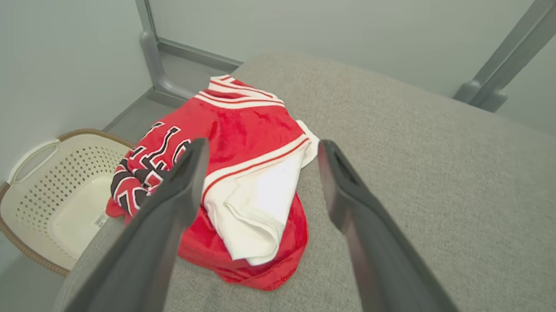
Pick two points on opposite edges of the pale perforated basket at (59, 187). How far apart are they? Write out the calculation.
Actual size ~ 19.8 cm
Edges: (18, 161), (101, 214)
Apparent size = sqrt((101 - 18)**2 + (214 - 161)**2) = 98 px
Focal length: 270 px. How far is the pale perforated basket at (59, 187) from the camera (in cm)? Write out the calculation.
Depth = focal length * actual size / apparent size = 270 * 19.8 / 98 = 54.6 cm
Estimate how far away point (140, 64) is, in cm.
70.7
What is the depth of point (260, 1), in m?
0.73
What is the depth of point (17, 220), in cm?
49.6
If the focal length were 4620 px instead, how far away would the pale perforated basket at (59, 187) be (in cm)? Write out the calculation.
Depth = focal length * actual size / apparent size = 4620 * 19.8 / 98 = 933.4 cm
